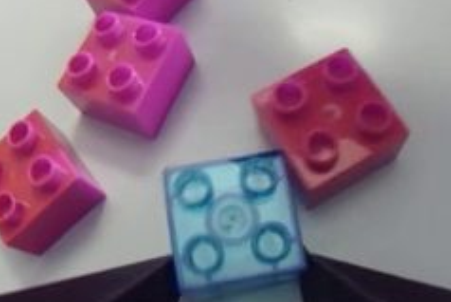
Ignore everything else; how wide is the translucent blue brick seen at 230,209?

3.2 cm

